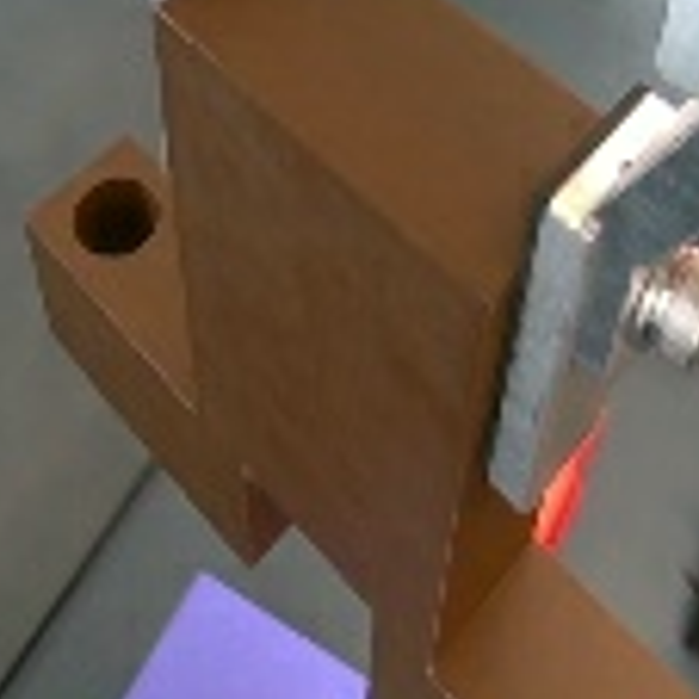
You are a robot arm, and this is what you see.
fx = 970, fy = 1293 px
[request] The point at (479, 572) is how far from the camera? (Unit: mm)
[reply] about 173 mm
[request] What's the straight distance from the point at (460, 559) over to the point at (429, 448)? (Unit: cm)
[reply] about 2.2 cm
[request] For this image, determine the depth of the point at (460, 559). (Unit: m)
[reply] about 0.157 m
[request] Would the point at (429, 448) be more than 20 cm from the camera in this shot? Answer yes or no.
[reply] no
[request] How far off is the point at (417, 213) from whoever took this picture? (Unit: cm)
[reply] about 12.7 cm
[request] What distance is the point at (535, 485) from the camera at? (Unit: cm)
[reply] about 13.9 cm
